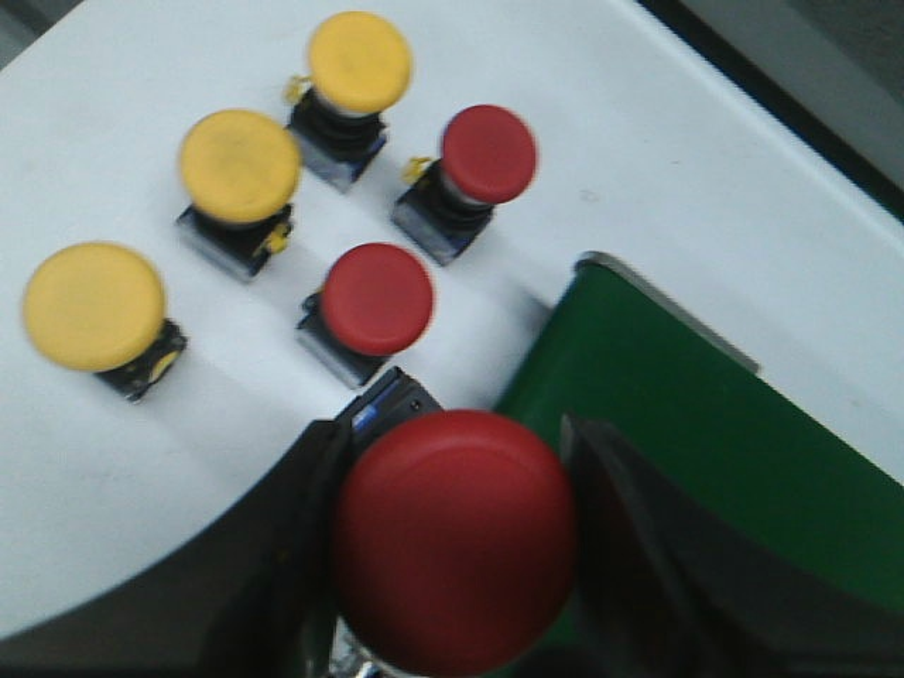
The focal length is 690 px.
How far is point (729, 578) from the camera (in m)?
0.073
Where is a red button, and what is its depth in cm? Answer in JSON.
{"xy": [377, 290], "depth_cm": 22.7}
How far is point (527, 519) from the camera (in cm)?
10.2
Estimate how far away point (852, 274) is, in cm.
38.6
